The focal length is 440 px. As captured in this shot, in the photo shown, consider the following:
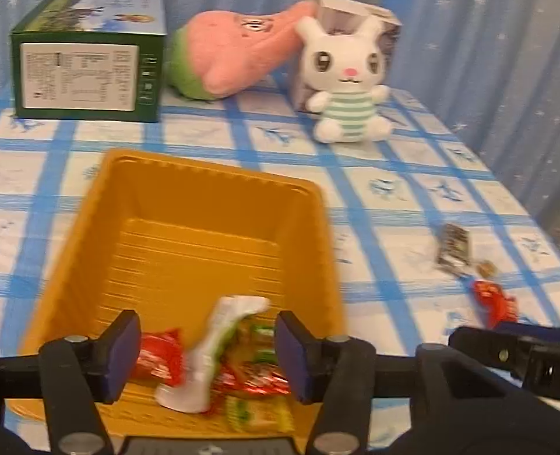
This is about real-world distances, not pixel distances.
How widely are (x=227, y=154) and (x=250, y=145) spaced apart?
4.3cm

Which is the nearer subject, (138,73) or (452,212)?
(138,73)

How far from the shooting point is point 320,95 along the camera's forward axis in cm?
60.5

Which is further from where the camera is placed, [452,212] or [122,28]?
[452,212]

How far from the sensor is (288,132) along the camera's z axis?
0.628 metres

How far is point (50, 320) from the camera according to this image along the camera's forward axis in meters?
0.247

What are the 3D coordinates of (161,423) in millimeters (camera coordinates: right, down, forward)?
(-79, 141, 278)

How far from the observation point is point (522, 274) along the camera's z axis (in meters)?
0.521

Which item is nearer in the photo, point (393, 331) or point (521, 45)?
point (393, 331)

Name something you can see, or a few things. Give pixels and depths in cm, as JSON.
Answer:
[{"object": "pink plush", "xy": [233, 53], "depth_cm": 58.9}, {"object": "dark small packet", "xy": [454, 247], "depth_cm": 49.1}, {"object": "orange tray", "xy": [127, 201], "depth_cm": 40.7}, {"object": "green box", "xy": [86, 76], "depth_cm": 49.3}, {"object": "red wrapper", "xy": [493, 300], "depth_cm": 43.5}, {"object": "white rabbit toy", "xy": [348, 84], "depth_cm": 58.4}]

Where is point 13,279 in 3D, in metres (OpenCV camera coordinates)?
(-0.231, 0.048, 0.326)

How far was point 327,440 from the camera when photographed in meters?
0.064

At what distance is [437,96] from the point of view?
0.924 m

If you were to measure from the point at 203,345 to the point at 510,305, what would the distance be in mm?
333

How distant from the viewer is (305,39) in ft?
1.948

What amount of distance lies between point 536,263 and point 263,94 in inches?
20.10

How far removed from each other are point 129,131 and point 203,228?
200mm

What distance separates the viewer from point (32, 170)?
430 mm
